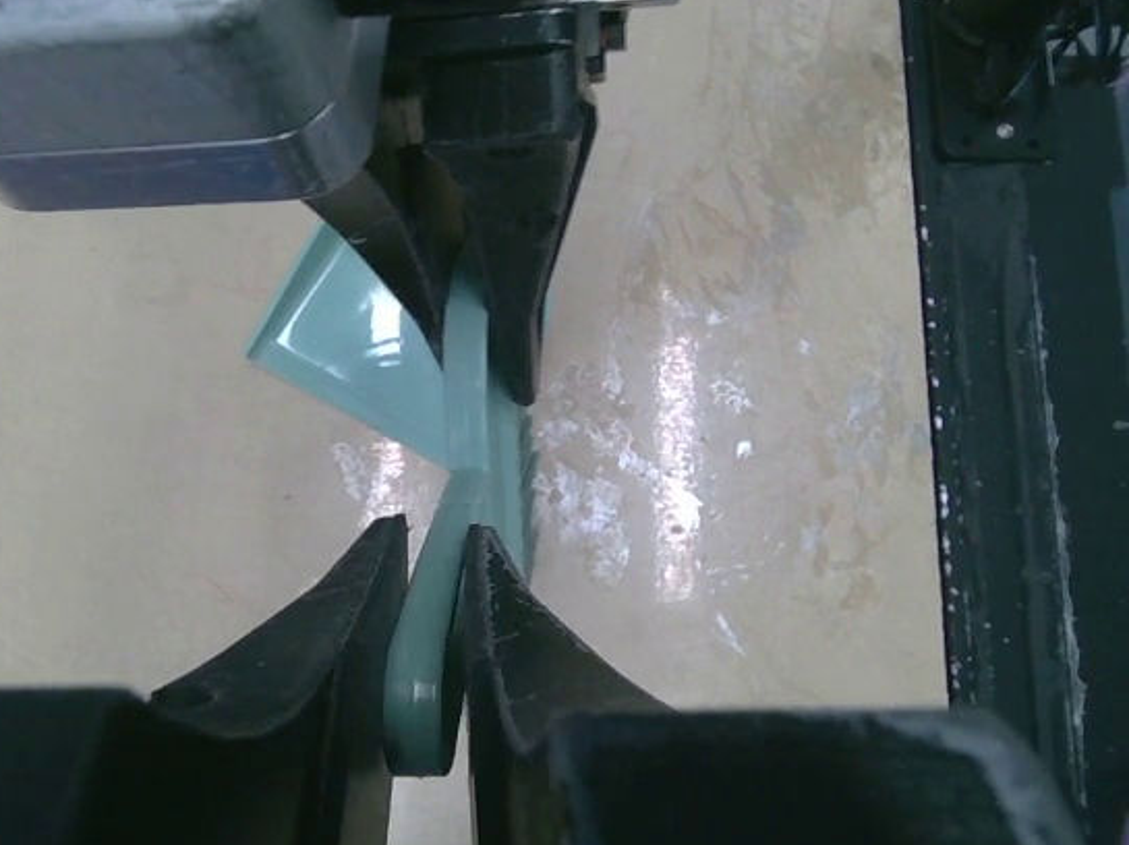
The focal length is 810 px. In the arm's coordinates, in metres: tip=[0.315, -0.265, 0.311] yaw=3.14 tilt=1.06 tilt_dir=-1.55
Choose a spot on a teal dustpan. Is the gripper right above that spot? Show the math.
Teal dustpan: pixel (334, 336)
Going straight down, the gripper lands at: (434, 543)
Gap right in the picture ≈ -0.079 m
Gap up in the picture ≈ 0.130 m
Picture right, in the arm's axes = (cos(yaw), sin(yaw)) = (cos(3.14), sin(3.14)) = (-1.000, 0.002)
Picture up, in the arm's axes = (-sin(yaw), cos(yaw)) = (-0.002, -1.000)
Move = gap right * picture right + gap up * picture up = -0.079 * (-1.000, 0.002) + 0.130 * (-0.002, -1.000) = (0.079, -0.130) m
New position = tip + move = (0.315, -0.265) + (0.079, -0.130) = (0.394, -0.395) m
Distance to move = sqrt(0.079^2 + (-0.130)^2) = 0.152 m
Lined up (within 0.02 m)? 0.152 >= 0.02, so no
